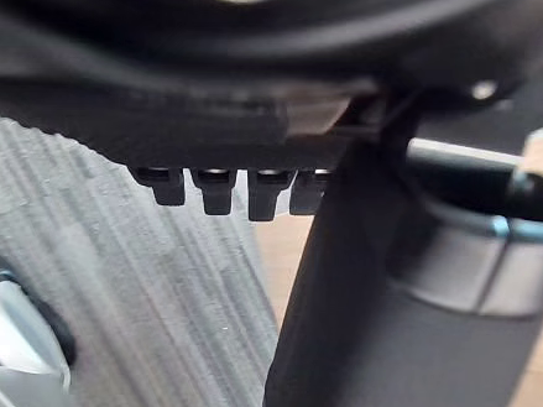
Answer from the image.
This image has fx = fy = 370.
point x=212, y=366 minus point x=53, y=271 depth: 3.8 in.
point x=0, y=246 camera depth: 19.0 in.
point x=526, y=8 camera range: 1.8 in.
